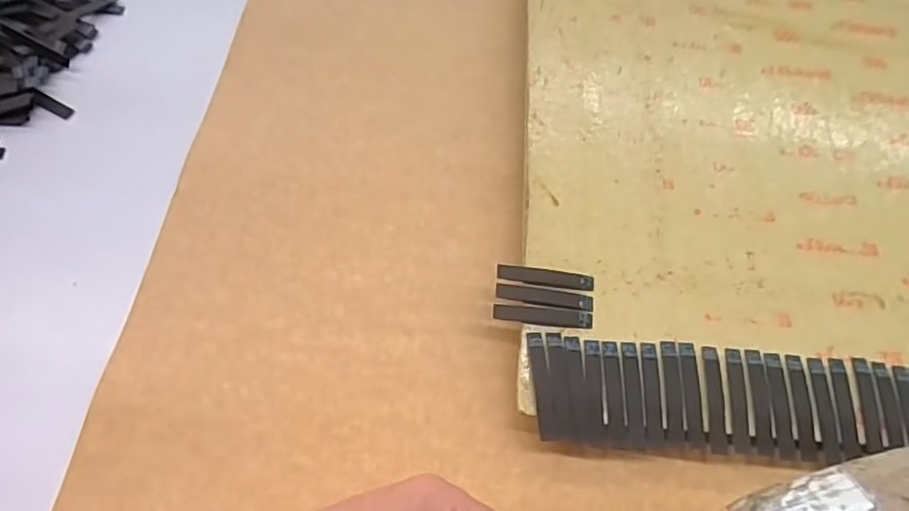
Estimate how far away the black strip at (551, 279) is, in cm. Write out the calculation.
Edge pixels: (496, 271), (594, 284)
Actual size ≈ 5.9 cm
Apparent size = √((594 − 496)² + (284 − 271)²) = 99 px
Focal length ≈ 590 px
Distance from the camera = focal length × actual size ÷ apparent size = 590 × 5.9 ÷ 99 = 35.2 cm
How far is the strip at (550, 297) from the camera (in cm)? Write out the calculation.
Edge pixels: (495, 290), (593, 303)
Actual size ≈ 5.8 cm
Apparent size = √((593 − 495)² + (303 − 290)²) = 99 px
Distance from the camera = focal length × actual size ÷ apparent size = 590 × 5.8 ÷ 99 = 34.6 cm
